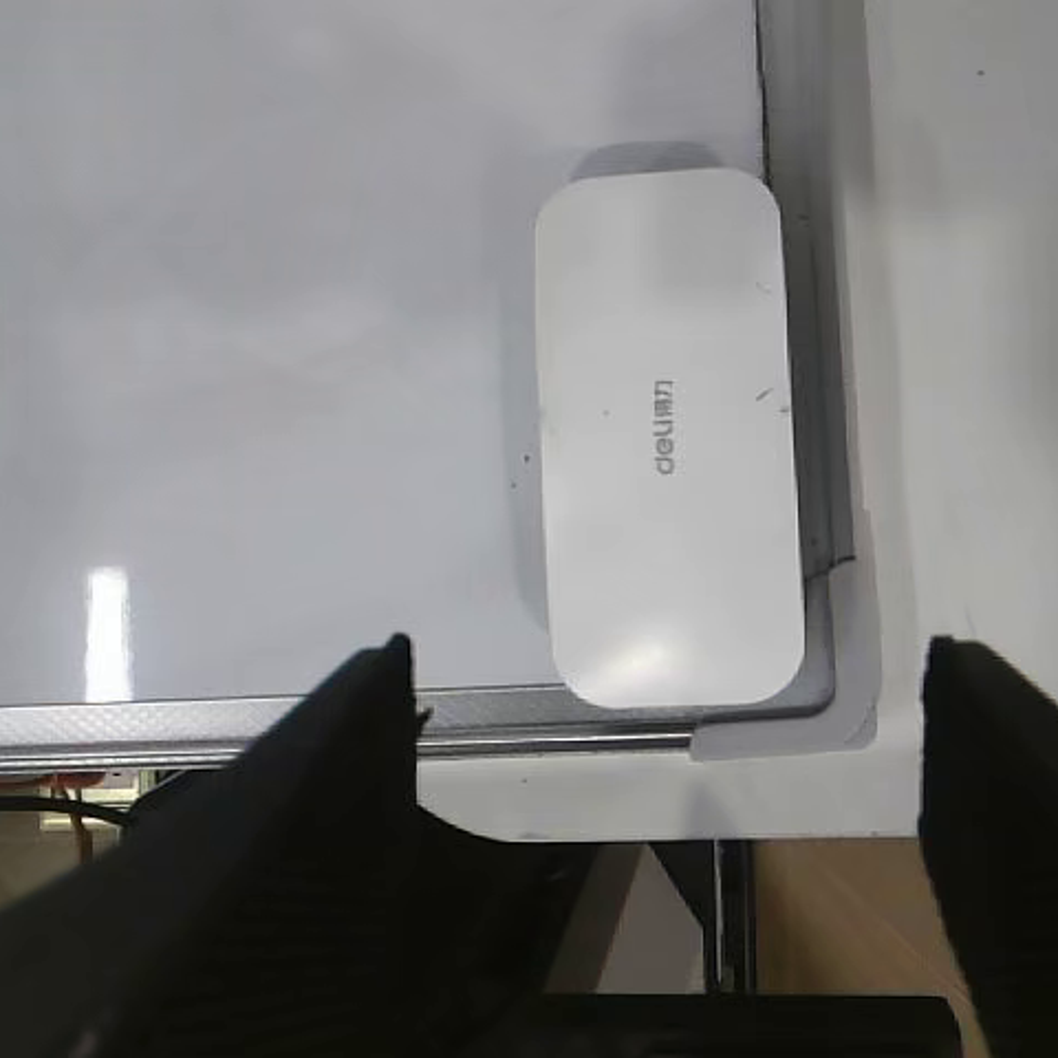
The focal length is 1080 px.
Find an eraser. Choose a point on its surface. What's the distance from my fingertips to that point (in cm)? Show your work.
Where the fingertips would meet: pixel (662, 715), depth ≈ 12.1 cm
Eraser: pixel (668, 508), depth ≈ 26.4 cm
Forward = object depth − fingertip depth = 26.4 − 12.1 = 14.3 cm
Right of the fingertips ≈ 0.0 cm
Down from the fingertips ≈ -2.1 cm
Distance = √(forward² + right² + down²) = √(14.3² + 0.0² + (-2.1)²) = 14.5 cm
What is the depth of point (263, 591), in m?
0.310
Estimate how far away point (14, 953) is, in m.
0.066
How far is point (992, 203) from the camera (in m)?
0.299
